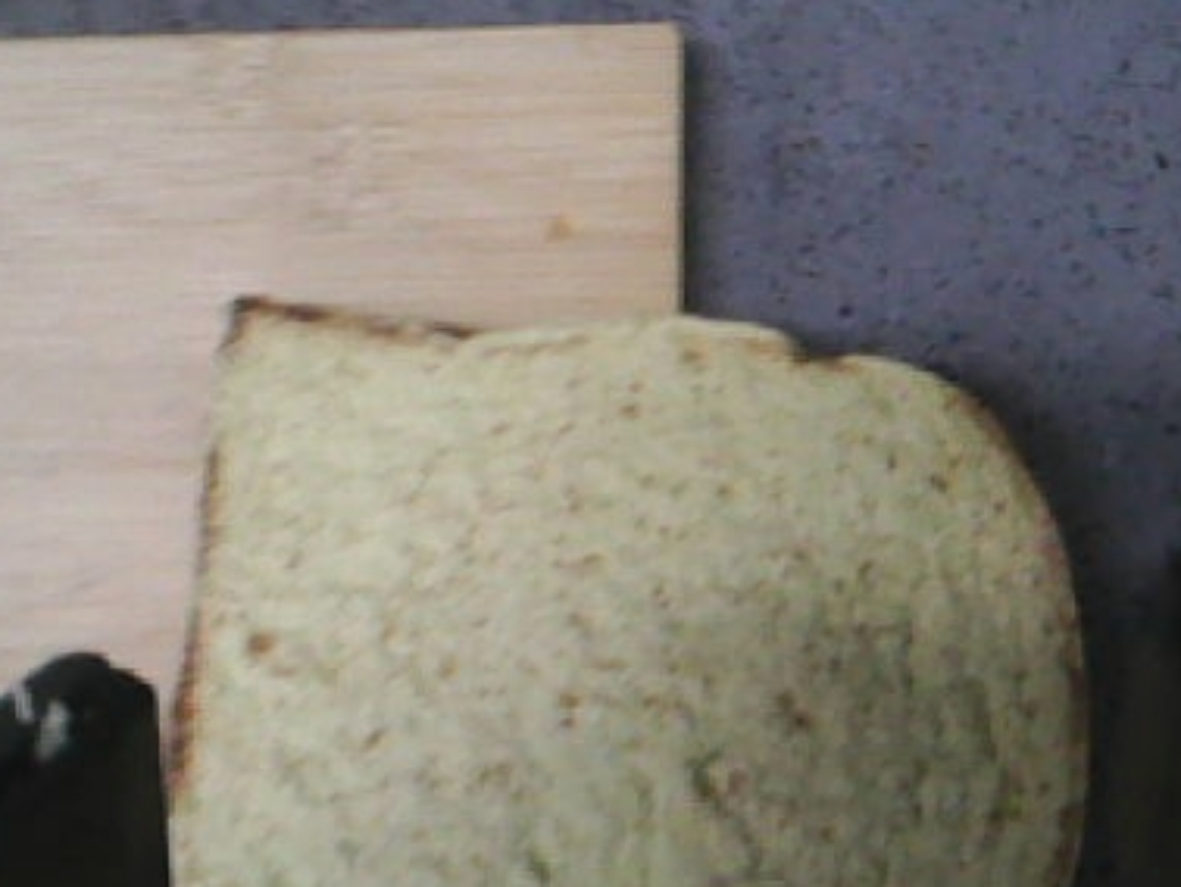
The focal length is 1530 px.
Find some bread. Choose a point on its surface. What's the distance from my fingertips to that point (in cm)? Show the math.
Where the fingertips would meet: at (638, 754), depth ~ 11.7 cm
Bread: at (632, 719), depth ~ 24.6 cm
Forward = object depth - fingertip depth = 24.6 - 11.7 = 12.9 cm
Right of the fingertips ~ 0.2 cm
Down from the fingertips ~ 3.0 cm
Total distance = sqrt(forward**2 + right**2 + down**2) = sqrt(12.9**2 + 0.2**2 + 3.0**2) = 13.2 cm
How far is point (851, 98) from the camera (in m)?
0.308
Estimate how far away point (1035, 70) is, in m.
0.308
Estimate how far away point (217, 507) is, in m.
0.260
